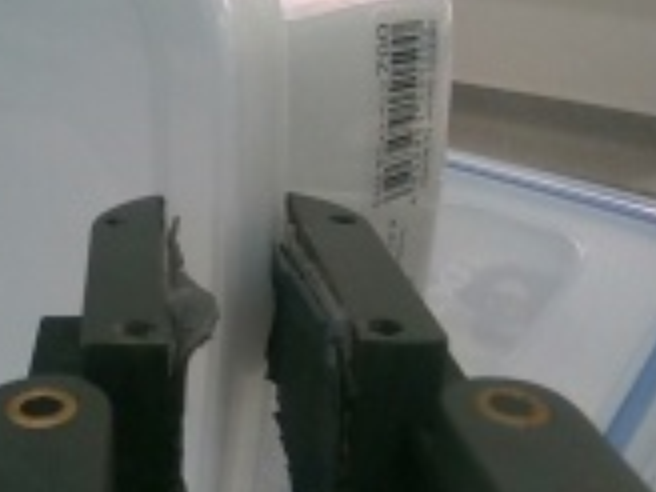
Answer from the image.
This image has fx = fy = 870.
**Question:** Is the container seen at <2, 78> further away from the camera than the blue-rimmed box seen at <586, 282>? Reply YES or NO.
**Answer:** NO

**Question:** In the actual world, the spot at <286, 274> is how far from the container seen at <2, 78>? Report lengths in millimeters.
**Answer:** Around 78 millimeters

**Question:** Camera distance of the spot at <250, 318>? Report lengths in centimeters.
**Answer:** Around 12 centimeters

